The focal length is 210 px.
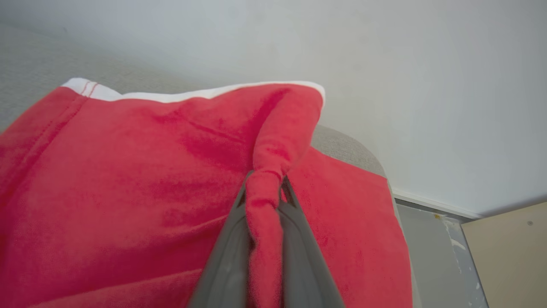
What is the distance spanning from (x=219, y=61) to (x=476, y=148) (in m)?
0.562

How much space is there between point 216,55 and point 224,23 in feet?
0.167

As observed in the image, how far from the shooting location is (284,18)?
282mm

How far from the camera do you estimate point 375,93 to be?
0.363 meters

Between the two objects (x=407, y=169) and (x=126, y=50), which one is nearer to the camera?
(x=126, y=50)

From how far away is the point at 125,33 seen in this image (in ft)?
1.012

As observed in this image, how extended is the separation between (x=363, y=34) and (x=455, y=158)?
39.4 cm

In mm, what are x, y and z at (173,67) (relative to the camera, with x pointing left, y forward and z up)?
(171, 349, 173)

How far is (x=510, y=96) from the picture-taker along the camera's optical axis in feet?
1.119

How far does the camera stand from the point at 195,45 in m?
0.319

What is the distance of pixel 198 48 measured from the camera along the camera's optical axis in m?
0.323

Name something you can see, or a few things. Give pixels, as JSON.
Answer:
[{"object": "table", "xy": [342, 146]}, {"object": "garment", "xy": [127, 170]}]

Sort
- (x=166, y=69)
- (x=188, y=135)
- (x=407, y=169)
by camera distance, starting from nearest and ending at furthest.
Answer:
1. (x=188, y=135)
2. (x=166, y=69)
3. (x=407, y=169)

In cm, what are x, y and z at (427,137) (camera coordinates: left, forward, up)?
(-31.7, 43.5, 6.8)

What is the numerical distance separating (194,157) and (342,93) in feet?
0.947

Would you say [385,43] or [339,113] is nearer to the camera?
[385,43]

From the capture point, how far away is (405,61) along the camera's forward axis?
0.315 meters

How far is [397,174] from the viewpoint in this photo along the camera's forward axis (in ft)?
1.789
